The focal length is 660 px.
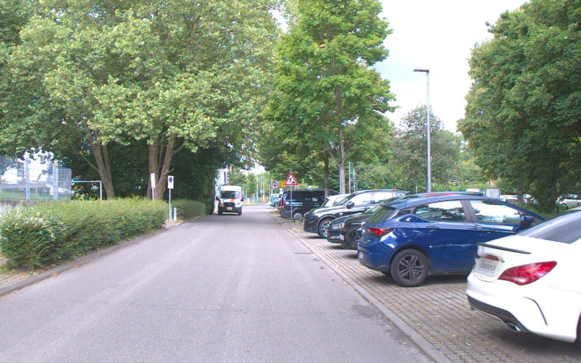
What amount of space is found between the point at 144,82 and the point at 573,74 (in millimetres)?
27434

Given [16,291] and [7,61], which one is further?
[7,61]

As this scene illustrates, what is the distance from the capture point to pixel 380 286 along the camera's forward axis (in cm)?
1141

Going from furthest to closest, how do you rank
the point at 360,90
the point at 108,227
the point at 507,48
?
the point at 507,48 > the point at 360,90 > the point at 108,227

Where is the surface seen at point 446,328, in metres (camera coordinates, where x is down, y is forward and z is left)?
(1.64, 7.75, -1.82)

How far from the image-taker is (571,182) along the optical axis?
28814 millimetres

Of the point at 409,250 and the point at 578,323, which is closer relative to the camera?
the point at 578,323

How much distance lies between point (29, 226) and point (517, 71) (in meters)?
24.5

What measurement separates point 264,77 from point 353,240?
26714 millimetres

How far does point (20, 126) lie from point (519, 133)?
2955cm

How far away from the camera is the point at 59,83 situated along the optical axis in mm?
34556

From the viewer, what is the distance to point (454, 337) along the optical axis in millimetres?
7329

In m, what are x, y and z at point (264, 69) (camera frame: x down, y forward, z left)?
(-7.26, 44.87, 1.80)

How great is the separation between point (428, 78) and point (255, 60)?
17.5 m

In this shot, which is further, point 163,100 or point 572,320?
point 163,100

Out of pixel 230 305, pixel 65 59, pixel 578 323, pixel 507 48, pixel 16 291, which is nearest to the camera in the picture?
pixel 578 323

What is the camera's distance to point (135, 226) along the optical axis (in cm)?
2190

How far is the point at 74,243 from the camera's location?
1416cm

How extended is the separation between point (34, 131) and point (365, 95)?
23712 mm

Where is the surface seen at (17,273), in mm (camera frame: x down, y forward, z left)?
(1659, 12166, 5129)

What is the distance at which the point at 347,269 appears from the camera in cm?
1405

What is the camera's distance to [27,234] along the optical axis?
1210 centimetres

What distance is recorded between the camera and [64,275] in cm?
1281
